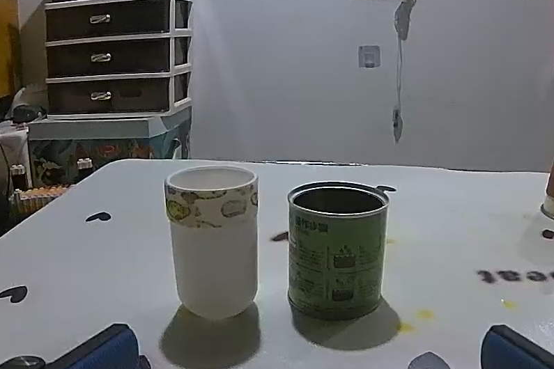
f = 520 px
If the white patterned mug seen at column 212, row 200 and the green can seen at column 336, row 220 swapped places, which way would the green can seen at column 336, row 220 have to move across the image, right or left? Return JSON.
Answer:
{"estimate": "left"}
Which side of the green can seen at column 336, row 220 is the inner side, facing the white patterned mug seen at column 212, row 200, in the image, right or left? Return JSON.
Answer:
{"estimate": "left"}
